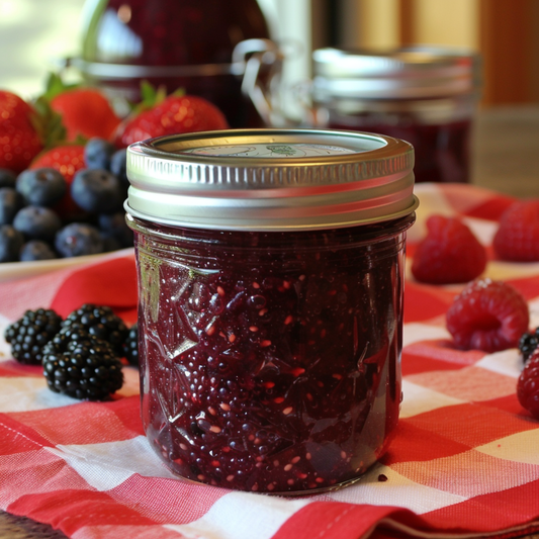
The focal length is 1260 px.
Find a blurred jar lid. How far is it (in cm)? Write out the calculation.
Location: (393, 73)
Opposite edges: (315, 75), (478, 71)
Size in the image = √((478 - 315)² + (75 - 71)²) = 163 px
Actual size ≈ 7.2 cm
Depth = focal length · actual size / size in the image = 1260 · 7.2 / 163 = 55.7 cm
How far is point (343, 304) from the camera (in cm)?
29.4
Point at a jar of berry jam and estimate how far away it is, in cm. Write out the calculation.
Location: (271, 302)
Opposite edges: (271, 129), (271, 490)
Size in the image = 490 - 129 = 361 px
Actual size ≈ 8.5 cm
Depth = focal length · actual size / size in the image = 1260 · 8.5 / 361 = 29.7 cm
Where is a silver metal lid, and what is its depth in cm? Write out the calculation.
Location: (271, 180)
Opposite edges: (129, 180), (413, 178)
Size in the image = √((413 - 129)² + (180 - 178)²) = 284 px
Actual size ≈ 6.5 cm
Depth = focal length · actual size / size in the image = 1260 · 6.5 / 284 = 28.8 cm
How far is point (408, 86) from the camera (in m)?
0.55
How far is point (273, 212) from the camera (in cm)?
28.7
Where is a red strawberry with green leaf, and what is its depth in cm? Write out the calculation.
Location: (169, 116)
Opposite edges: (120, 124), (219, 110)
Size in the image = √((219 - 120)² + (124 - 110)²) = 100 px
Actual size ≈ 4.0 cm
Depth = focal length · actual size / size in the image = 1260 · 4.0 / 100 = 50.4 cm
